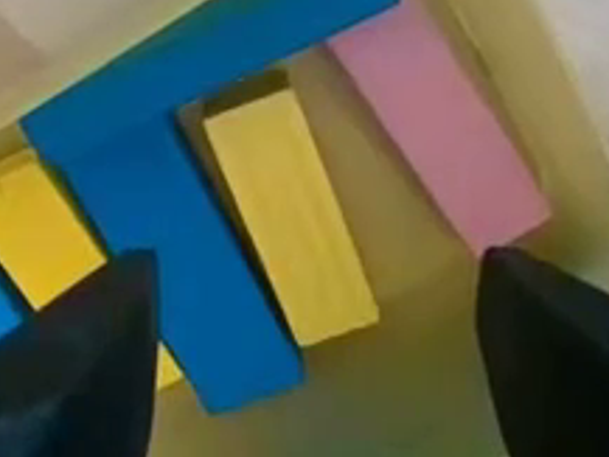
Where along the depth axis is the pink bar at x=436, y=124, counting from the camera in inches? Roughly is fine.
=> 9
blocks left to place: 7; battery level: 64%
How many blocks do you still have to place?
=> 7 blocks
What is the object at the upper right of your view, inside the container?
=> It is a pink rectangular block.
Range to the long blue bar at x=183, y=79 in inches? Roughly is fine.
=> 8
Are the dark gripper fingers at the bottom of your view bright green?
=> No, they're black.
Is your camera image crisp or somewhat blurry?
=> The image is somewhat blurry, with soft edges and little fine detail.
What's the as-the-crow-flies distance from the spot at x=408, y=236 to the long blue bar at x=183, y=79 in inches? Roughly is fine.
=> 3
